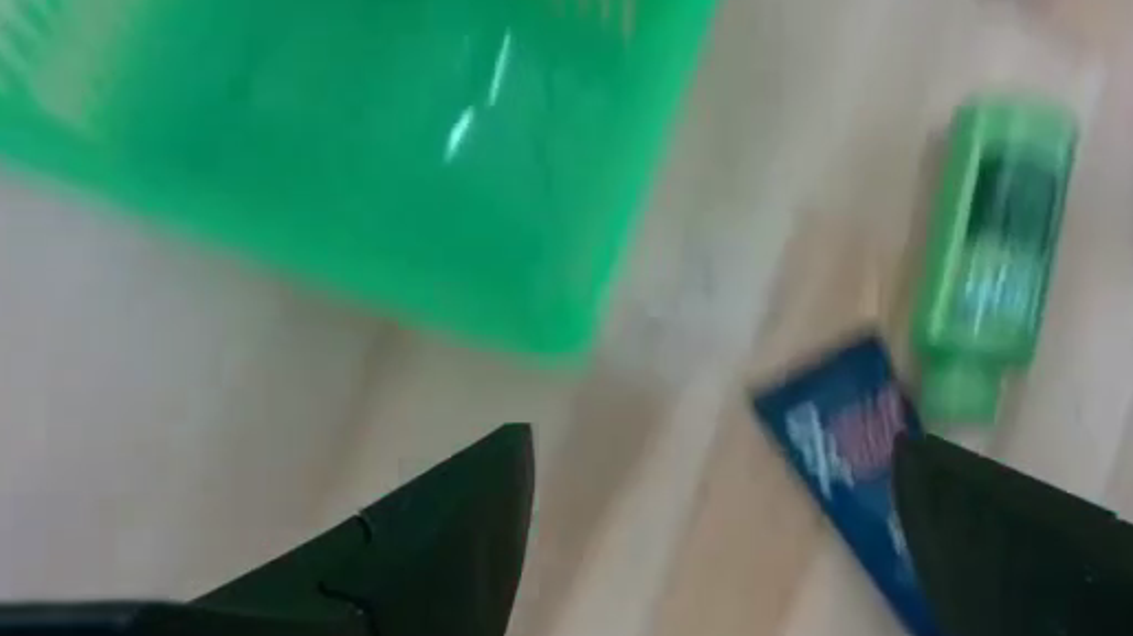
Vertical direction of the dark tube from the green bottle in the frame: down
To be horizontally centred in the photo, the dark tube would need to move left.
